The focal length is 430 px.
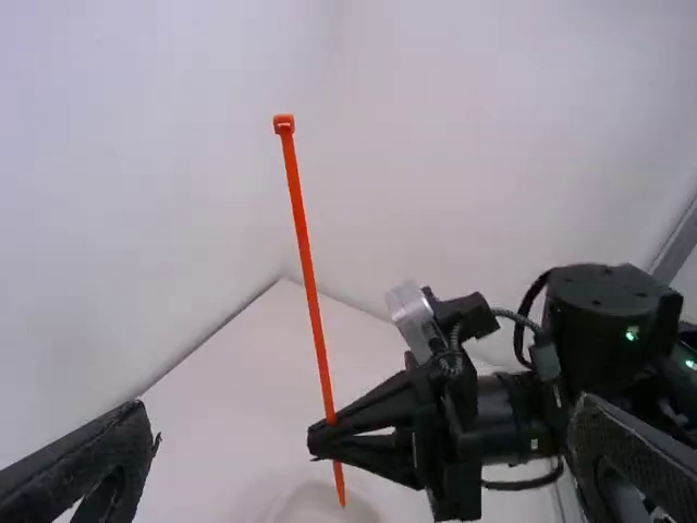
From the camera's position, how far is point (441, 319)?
24.2 cm

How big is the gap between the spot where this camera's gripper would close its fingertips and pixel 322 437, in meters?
0.198

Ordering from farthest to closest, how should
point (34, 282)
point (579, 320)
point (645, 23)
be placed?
point (645, 23) → point (34, 282) → point (579, 320)

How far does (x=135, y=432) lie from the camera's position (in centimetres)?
8.9

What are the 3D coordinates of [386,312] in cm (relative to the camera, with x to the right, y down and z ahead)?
(7.1, 11.8, 108.1)

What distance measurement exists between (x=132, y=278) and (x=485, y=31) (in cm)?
76.8

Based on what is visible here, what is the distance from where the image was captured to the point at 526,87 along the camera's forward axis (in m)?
0.836

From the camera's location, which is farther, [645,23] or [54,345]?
[645,23]

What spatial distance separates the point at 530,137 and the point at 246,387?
0.730 metres

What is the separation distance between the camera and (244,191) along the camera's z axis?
75.9 cm

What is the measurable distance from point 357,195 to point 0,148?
2.376ft

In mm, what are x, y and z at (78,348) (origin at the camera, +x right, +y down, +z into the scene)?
(-330, 98, 499)

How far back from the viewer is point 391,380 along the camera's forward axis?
285mm

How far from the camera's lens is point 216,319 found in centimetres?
82.8

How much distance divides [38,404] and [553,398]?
20.66 inches

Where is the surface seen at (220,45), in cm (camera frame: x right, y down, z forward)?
(-18.1, -29.0, 55.5)

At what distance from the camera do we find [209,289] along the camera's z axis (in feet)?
2.495

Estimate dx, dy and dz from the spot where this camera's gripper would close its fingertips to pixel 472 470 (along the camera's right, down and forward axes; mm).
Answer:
(64, 81, 144)

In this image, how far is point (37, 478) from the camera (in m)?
0.063

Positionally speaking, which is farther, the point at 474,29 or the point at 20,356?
the point at 474,29

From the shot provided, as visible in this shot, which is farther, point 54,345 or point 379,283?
point 379,283

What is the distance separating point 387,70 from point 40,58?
67.7cm

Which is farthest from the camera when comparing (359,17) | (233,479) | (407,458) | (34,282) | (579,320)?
(359,17)

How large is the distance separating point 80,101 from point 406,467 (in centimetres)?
42.6

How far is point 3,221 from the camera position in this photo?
36.0 centimetres

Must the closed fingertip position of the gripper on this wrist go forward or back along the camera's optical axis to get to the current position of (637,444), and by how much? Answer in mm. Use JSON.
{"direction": "back", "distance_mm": 23}

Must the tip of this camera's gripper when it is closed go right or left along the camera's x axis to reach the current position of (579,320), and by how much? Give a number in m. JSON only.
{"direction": "right", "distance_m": 0.121}
